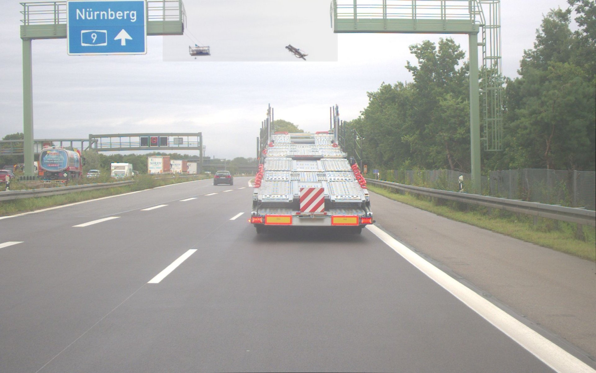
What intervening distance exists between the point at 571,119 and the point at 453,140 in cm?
3667

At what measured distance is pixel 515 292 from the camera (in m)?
13.1

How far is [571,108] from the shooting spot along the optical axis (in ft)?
123

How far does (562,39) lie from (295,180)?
49.4 meters

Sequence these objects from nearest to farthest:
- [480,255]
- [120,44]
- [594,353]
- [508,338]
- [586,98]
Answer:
[594,353] < [508,338] < [480,255] < [586,98] < [120,44]

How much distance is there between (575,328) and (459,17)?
35.6 m

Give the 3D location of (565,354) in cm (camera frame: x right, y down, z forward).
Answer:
(222, 140, 877)

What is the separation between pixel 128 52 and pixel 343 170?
20.2 m

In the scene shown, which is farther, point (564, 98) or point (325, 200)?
point (564, 98)

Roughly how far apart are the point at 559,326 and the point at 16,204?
27.2 meters

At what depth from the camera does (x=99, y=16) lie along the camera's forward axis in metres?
43.9

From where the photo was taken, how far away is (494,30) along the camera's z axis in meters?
44.9

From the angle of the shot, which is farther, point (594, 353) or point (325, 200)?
point (325, 200)

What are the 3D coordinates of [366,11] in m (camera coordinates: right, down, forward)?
(2.94, -7.09, 44.48)

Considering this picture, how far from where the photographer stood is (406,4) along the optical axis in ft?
146

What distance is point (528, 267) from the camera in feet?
54.4

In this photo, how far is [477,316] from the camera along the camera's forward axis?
36.2 feet

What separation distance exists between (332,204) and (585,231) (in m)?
5.57

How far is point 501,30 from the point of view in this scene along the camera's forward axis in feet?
149

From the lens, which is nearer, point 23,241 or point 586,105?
point 23,241

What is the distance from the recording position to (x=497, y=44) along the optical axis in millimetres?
44897

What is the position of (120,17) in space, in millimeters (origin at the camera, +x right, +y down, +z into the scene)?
(-7254, -6777, 43950)

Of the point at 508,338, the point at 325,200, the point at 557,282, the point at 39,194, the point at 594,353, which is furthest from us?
the point at 39,194
